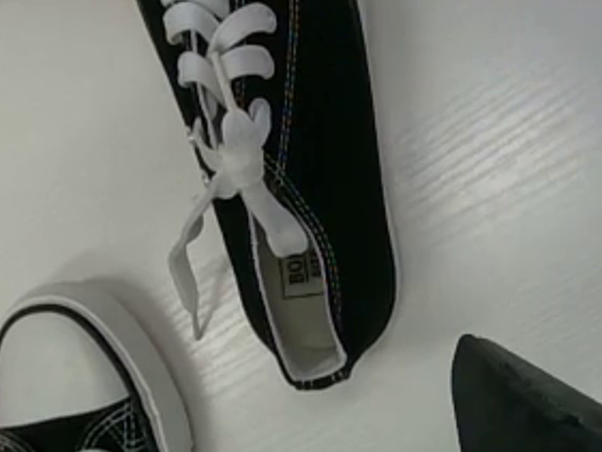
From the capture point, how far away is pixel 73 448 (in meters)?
0.329

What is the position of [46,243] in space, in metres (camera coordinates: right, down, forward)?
(-0.122, 0.008, 0.396)

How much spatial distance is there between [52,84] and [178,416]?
170 millimetres

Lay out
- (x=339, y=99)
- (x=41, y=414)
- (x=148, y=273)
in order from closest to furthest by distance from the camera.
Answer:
(x=339, y=99) < (x=41, y=414) < (x=148, y=273)

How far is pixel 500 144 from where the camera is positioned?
14.03 inches

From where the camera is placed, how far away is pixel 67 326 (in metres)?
0.347

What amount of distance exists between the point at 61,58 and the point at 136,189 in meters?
0.076

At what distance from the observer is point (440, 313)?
0.355 meters

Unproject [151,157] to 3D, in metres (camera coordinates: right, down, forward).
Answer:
(-0.070, -0.031, 0.388)

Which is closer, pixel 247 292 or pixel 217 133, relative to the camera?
pixel 217 133

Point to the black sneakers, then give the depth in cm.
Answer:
(266, 99), 29.6 cm

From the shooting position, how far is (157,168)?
0.387 metres

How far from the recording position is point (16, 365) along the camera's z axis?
0.350 metres

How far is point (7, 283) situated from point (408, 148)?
0.199 meters

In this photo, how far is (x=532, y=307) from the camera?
1.142 ft

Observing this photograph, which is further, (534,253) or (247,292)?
(534,253)

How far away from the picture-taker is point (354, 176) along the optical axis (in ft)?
1.037

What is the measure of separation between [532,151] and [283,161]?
11.4cm
